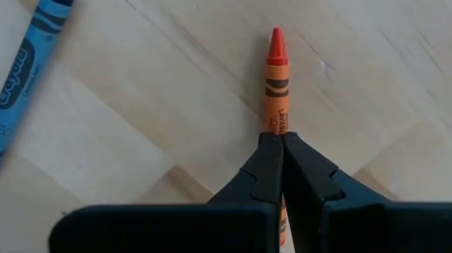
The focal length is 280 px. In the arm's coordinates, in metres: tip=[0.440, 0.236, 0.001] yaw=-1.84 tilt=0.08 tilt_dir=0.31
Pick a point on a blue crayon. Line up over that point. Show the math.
Blue crayon: pixel (16, 88)
Where the gripper would land: (283, 138)
Error right in the picture ≈ -0.096 m
Error up in the picture ≈ 0.023 m
Picture right, in the arm's axes = (cos(yaw), sin(yaw)) = (cos(-1.84), sin(-1.84)) = (-0.266, -0.964)
Picture up, in the arm's axes = (-sin(yaw), cos(yaw)) = (0.964, -0.266)
Move = error right · picture right + error up · picture up = -0.096 · (-0.266, -0.964) + 0.023 · (0.964, -0.266) = (0.048, 0.086) m
Target = tip + move = (0.440, 0.236) + (0.048, 0.086) = (0.488, 0.322) m
Distance to move = √(0.048² + 0.086²) = 0.098 m
Lined up before moving (within 0.02 m)? 0.098 ≥ 0.02, so no
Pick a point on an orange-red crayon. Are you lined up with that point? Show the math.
Orange-red crayon: pixel (275, 88)
Where the gripper would land: (283, 138)
Error right in the picture ≈ -0.003 m
Error up in the picture ≈ 0.023 m
Picture right, in the arm's axes = (cos(yaw), sin(yaw)) = (cos(-1.84), sin(-1.84)) = (-0.266, -0.964)
Picture up, in the arm's axes = (-sin(yaw), cos(yaw)) = (0.964, -0.266)
Move = error right · picture right + error up · picture up = -0.003 · (-0.266, -0.964) + 0.023 · (0.964, -0.266) = (0.023, -0.003) m
Target = tip + move = (0.440, 0.236) + (0.023, -0.003) = (0.463, 0.233) m
Distance to move = √(0.023² + (-0.003)²) = 0.023 m
Lined up (within 0.02 m)? 0.023 ≥ 0.02, so no
